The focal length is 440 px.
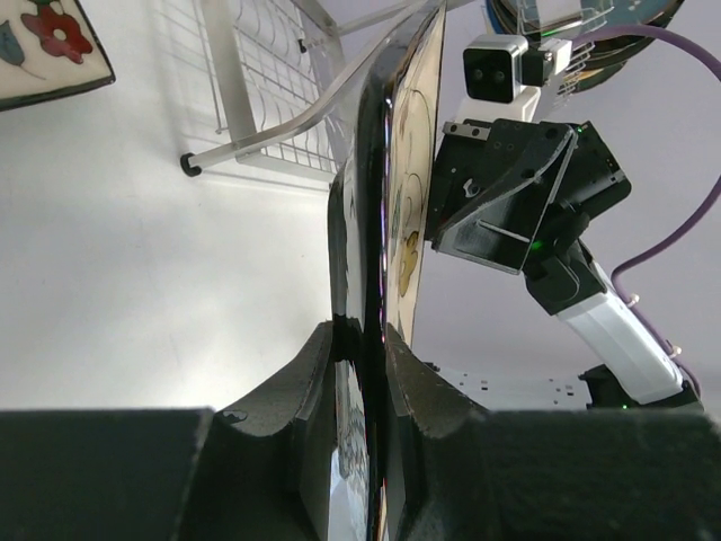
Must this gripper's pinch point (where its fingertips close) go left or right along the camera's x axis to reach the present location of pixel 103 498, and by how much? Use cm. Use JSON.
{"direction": "left", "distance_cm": 1.6}

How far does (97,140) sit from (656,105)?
0.822m

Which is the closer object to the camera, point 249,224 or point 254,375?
point 254,375

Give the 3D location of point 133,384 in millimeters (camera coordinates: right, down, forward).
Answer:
(-177, 83, 337)

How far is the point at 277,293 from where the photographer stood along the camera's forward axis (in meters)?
0.563

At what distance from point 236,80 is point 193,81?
0.084 meters

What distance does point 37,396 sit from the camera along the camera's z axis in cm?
27.1

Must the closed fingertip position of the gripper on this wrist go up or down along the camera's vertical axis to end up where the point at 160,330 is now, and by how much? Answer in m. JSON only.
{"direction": "down", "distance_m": 0.028}

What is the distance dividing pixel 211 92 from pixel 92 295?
0.958 ft

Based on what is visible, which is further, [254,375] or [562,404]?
[562,404]

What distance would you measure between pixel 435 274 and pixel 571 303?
1.529ft

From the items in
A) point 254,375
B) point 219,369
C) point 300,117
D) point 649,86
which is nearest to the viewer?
point 300,117

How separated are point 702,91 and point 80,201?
0.891m

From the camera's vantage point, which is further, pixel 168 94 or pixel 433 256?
pixel 433 256

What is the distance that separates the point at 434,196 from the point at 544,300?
158 mm

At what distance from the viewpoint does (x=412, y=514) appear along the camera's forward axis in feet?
0.204

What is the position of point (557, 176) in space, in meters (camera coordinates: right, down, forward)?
(0.127, -0.066, 0.288)

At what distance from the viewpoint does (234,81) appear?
0.424 meters

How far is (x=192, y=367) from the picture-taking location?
399 millimetres

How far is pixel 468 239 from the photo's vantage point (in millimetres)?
269

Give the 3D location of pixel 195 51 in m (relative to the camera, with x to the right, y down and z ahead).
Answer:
(-0.189, -0.253, 0.490)

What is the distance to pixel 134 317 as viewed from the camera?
0.351 m

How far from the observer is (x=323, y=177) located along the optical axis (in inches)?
29.98

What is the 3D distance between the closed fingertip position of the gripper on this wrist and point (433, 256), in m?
0.751

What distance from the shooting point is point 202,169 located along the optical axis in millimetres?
464

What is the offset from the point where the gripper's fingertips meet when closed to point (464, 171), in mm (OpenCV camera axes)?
(80, -99, 193)

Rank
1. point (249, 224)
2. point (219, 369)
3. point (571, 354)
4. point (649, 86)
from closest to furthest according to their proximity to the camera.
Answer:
point (219, 369)
point (249, 224)
point (649, 86)
point (571, 354)
